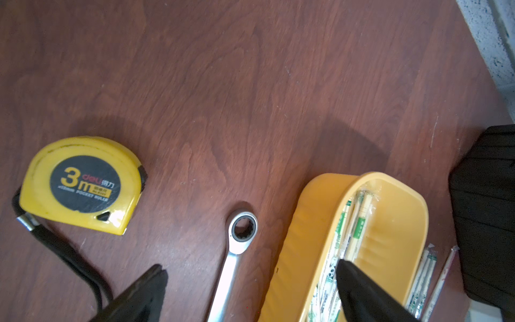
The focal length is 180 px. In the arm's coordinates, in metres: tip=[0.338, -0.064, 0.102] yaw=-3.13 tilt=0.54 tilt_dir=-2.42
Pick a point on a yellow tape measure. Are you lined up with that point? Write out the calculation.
Yellow tape measure: pixel (80, 183)
Spot straight below the gripper: (216, 208)
Error right in the picture ≈ -0.089 m
Error up in the picture ≈ 0.037 m
Picture right, in the arm's axes = (cos(yaw), sin(yaw)) = (cos(-3.13), sin(-3.13)) = (-1.000, -0.012)
Picture up, in the arm's axes = (-sin(yaw), cos(yaw)) = (0.012, -1.000)
Move = error right × picture right + error up × picture up = -0.089 × (-1.000, -0.012) + 0.037 × (0.012, -1.000) = (0.089, -0.036) m
Target = tip + move = (0.338, -0.064) + (0.089, -0.036) = (0.427, -0.100) m
Distance to move = √(0.089² + (-0.036)²) = 0.096 m
Lined up (within 0.02 m)? 0.096 ≥ 0.02, so no
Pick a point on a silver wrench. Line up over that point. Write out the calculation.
Silver wrench: pixel (237, 245)
Spot straight below the gripper: (216, 208)
Error right in the picture ≈ 0.018 m
Error up in the picture ≈ -0.035 m
Picture right, in the arm's axes = (cos(yaw), sin(yaw)) = (cos(-3.13), sin(-3.13)) = (-1.000, -0.012)
Picture up, in the arm's axes = (-sin(yaw), cos(yaw)) = (0.012, -1.000)
Move = error right × picture right + error up × picture up = 0.018 × (-1.000, -0.012) + (-0.035) × (0.012, -1.000) = (-0.018, 0.035) m
Target = tip + move = (0.338, -0.064) + (-0.018, 0.035) = (0.320, -0.029) m
Distance to move = √((-0.018)² + 0.035²) = 0.039 m
Lined up to begin with (within 0.02 m)? 0.039 ≥ 0.02, so no
